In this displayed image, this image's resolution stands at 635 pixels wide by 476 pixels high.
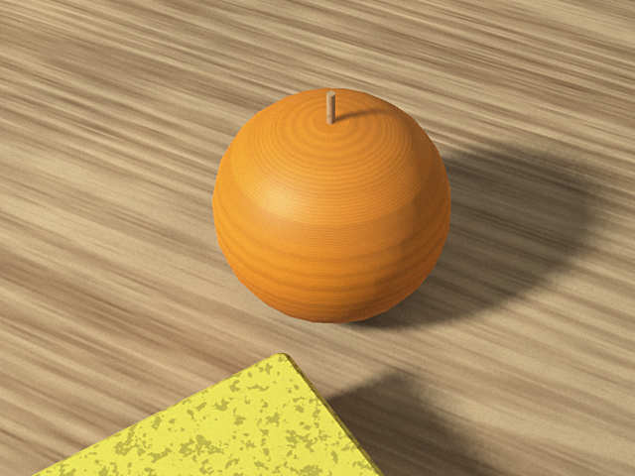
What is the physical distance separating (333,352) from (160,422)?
0.241 feet

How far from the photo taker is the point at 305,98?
0.34m

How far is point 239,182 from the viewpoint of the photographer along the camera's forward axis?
33.0 centimetres

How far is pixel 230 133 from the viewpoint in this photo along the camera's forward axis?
0.43 meters

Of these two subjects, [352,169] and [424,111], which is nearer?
[352,169]

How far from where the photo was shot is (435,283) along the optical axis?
37.6 cm

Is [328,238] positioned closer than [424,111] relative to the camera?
Yes

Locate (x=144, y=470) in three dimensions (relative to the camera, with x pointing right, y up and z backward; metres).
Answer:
(-0.044, -0.058, -0.291)

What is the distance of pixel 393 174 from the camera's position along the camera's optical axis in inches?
12.72

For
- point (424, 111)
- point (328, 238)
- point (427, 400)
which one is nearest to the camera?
point (328, 238)

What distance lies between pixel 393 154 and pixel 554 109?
13.1 centimetres

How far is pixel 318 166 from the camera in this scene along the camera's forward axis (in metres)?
0.32

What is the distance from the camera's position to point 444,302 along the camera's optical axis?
37.0cm

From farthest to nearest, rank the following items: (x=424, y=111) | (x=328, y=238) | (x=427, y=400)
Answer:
(x=424, y=111)
(x=427, y=400)
(x=328, y=238)

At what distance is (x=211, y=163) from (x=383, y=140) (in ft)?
0.35

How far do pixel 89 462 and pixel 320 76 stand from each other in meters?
0.21

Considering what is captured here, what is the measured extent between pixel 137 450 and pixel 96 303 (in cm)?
8.7

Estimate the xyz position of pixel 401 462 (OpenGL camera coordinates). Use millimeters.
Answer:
(24, -64, -328)

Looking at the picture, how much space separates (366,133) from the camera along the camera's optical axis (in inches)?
12.90

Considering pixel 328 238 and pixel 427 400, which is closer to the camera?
pixel 328 238

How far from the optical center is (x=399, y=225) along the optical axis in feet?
1.06

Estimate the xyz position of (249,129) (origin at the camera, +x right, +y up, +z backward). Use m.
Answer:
(-0.020, 0.032, -0.340)
